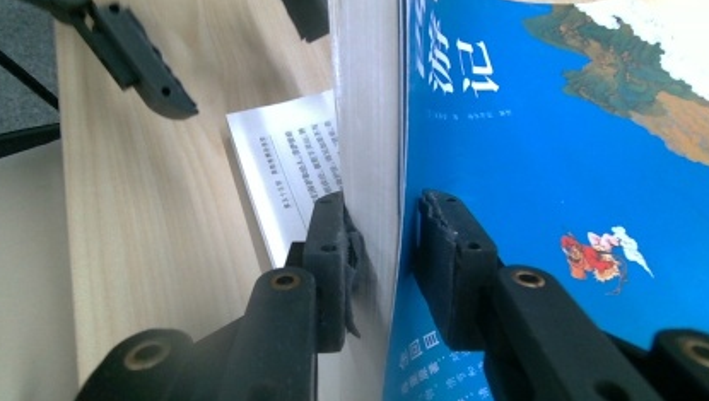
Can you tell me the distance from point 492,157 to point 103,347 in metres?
0.20

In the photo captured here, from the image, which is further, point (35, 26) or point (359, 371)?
point (35, 26)

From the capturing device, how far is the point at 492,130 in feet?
0.69

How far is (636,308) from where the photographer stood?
175 millimetres

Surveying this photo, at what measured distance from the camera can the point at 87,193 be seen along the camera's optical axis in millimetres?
173

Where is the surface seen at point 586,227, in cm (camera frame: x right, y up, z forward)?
(12.0, -1.4, 19.1)

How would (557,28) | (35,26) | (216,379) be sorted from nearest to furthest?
(216,379) < (557,28) < (35,26)

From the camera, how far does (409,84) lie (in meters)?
0.09

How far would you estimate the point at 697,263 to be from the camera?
0.19 m

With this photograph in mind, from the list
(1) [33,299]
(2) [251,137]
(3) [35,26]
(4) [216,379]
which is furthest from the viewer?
(3) [35,26]

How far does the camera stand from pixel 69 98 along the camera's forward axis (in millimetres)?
194

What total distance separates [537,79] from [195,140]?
20.6cm

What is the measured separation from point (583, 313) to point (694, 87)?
27.9 cm

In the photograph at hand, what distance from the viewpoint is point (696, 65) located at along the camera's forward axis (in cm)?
25.5

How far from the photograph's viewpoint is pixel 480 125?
21.0cm

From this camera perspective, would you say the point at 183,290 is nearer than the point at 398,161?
No

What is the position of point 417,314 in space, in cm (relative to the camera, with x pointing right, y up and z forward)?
(1.9, -3.4, 11.1)

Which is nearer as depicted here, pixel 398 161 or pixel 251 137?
pixel 398 161

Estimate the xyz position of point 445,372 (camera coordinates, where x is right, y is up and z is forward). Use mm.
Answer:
(31, -58, 126)

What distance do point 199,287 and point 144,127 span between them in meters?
0.09

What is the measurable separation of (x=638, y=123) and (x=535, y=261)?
0.12m

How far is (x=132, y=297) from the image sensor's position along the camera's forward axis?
0.16 meters

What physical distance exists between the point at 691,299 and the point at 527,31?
0.600 ft
